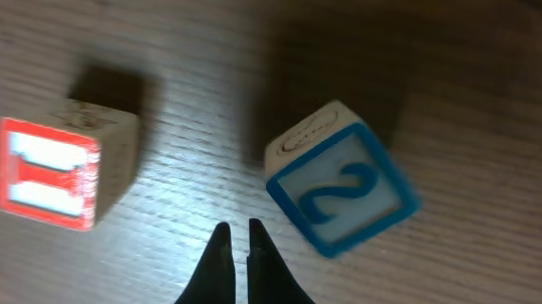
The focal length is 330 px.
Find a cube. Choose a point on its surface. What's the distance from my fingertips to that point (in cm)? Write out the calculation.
Where the fingertips would meet: at (230, 250), depth: about 9.5 cm
Cube: at (340, 190), depth: about 8.2 cm
Forward = object depth - fingertip depth = 8.2 - 9.5 = -1.3 cm
Right of the fingertips: about 2.8 cm
Down from the fingertips: about -2.0 cm
Total distance = sqrt(forward^2 + right^2 + down^2) = sqrt((-1.3)^2 + 2.8^2 + (-2.0)^2) = 3.7 cm
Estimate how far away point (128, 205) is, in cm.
12.6
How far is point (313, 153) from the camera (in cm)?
8.0
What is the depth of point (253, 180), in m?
0.12
